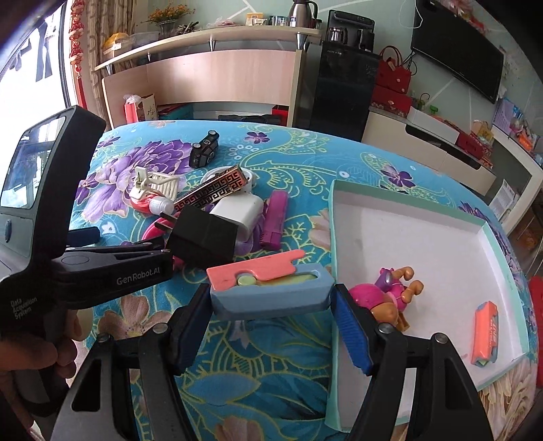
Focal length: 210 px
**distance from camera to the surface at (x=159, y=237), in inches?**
6.9

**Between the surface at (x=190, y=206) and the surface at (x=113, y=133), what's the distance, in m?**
0.466

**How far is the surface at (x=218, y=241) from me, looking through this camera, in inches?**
6.1

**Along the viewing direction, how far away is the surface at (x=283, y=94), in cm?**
115.1

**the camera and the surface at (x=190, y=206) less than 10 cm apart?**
no

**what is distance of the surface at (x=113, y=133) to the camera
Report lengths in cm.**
37.6

